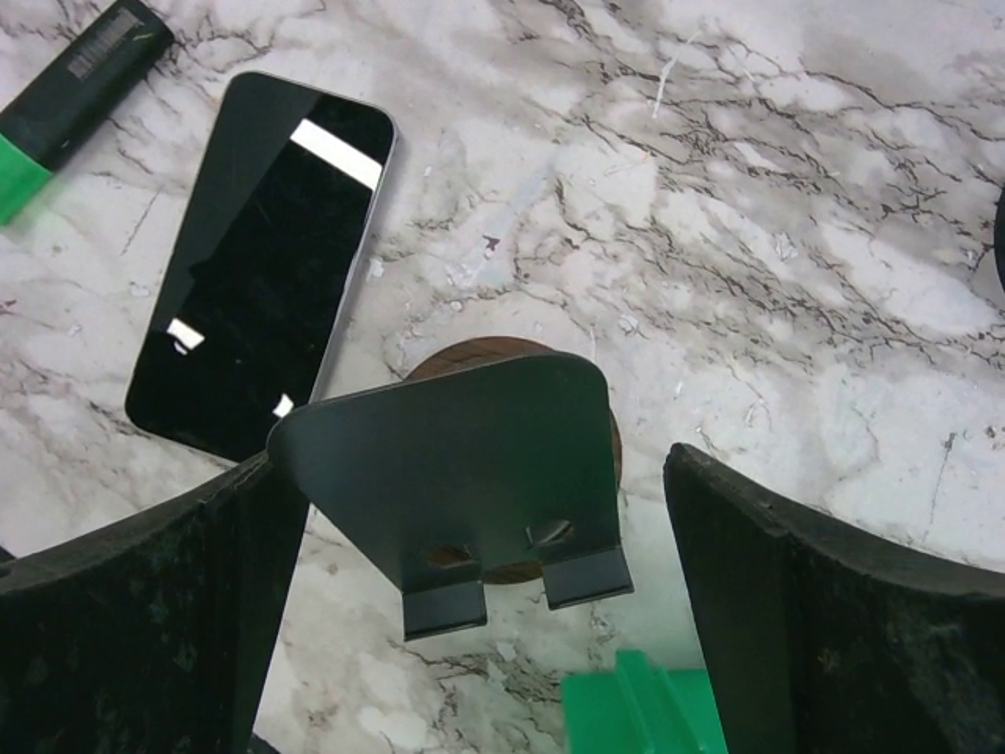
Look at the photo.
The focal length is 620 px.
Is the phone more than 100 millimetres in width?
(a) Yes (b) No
(b) No
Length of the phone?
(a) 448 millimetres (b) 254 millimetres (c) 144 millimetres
(c) 144 millimetres
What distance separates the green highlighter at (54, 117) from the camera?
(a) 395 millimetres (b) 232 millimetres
(b) 232 millimetres
